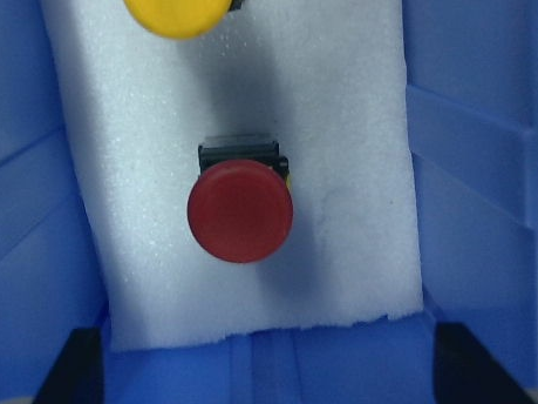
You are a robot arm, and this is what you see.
> Would the fingertips stop short of the red button with the gripper advancing 0.72 in? Answer in JSON.
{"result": true}
> Is the red button aligned with the gripper to within 2 in, going by the line the gripper points along? Answer in JSON.
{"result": true}
